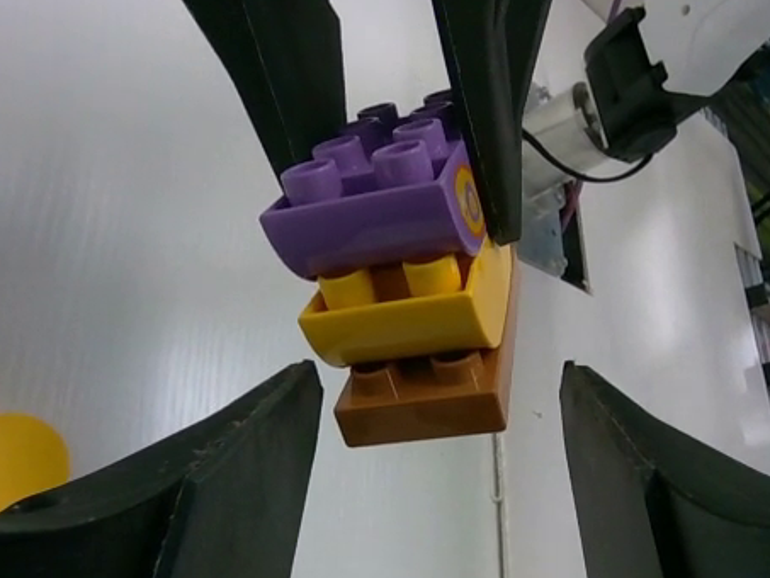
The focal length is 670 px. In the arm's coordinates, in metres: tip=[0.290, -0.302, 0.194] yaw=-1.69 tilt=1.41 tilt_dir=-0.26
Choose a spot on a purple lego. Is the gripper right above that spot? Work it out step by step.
Purple lego: pixel (352, 211)
Spot straight below the gripper: (436, 381)
Gap right in the image ≈ -0.043 m
Gap up in the image ≈ 0.008 m
Image right, in the arm's axes = (cos(yaw), sin(yaw)) = (cos(-1.69), sin(-1.69)) = (-0.119, -0.993)
Image up, in the arm's axes = (-sin(yaw), cos(yaw)) = (0.993, -0.119)
Move = gap right · image right + gap up · image up = -0.043 · (-0.119, -0.993) + 0.008 · (0.993, -0.119) = (0.013, 0.042) m
New position = tip + move = (0.290, -0.302) + (0.013, 0.042) = (0.303, -0.260) m
Length of the move = √(0.013² + 0.042²) = 0.044 m
Lined up (within 0.02 m)? 0.044 ≥ 0.02, so no
